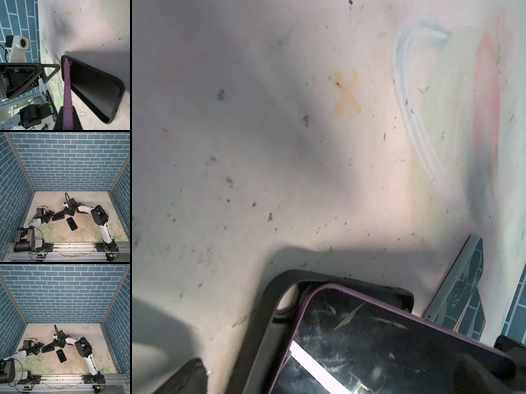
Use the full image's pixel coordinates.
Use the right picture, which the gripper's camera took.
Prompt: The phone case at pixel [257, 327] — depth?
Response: 11.4 cm

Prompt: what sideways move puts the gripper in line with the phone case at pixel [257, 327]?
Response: 3.0 cm to the left

